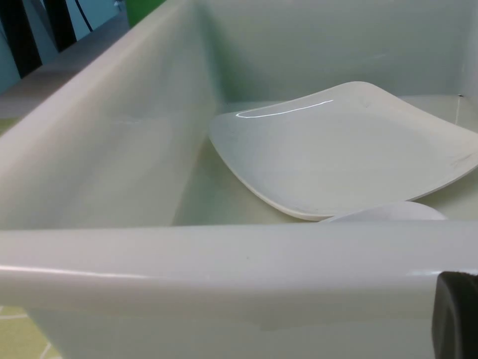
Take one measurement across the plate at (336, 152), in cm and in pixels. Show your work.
Actual span ≈ 24.2 cm
Edges: (234, 173), (454, 124)
Span in pixels = √((454 - 234)² + (173 - 124)²) = 225 px
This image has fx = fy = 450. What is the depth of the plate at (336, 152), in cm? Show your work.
Distance = focal length × actual span / span in pixels = 450 × 24.2 / 225 = 48.4 cm
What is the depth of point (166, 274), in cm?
14.2
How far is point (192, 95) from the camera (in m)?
0.495
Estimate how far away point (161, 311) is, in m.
0.145
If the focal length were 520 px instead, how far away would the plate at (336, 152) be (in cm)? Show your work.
Distance = focal length × actual span / span in pixels = 520 × 24.2 / 225 = 55.9 cm
